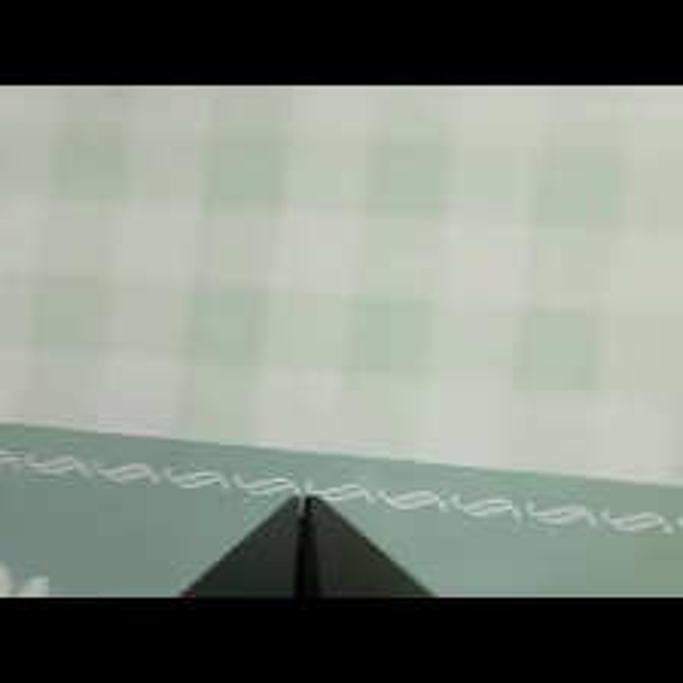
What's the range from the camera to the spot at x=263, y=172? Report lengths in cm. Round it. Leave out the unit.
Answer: 36
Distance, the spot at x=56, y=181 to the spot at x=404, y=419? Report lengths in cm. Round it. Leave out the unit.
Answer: 22
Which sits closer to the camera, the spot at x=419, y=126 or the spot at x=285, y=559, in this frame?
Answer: spot at x=285, y=559
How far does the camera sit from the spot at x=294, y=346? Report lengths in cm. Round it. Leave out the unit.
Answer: 37
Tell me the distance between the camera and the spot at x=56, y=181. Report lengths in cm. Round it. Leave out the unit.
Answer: 38
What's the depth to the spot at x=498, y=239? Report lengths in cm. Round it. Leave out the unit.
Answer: 35
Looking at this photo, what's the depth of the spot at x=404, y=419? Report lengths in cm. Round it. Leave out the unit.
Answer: 36
